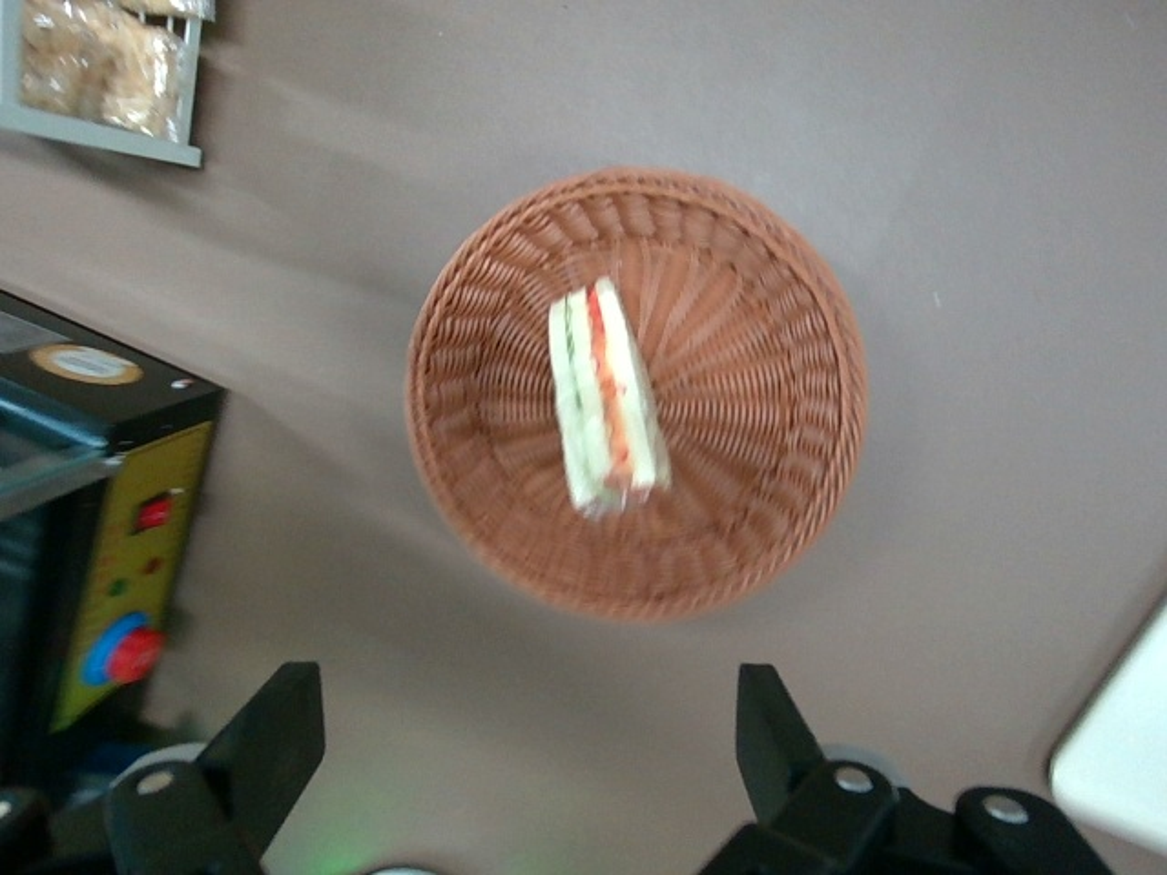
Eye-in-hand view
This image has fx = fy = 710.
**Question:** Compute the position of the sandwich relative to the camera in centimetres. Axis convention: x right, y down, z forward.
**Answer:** (0.8, -2.7, 41.3)

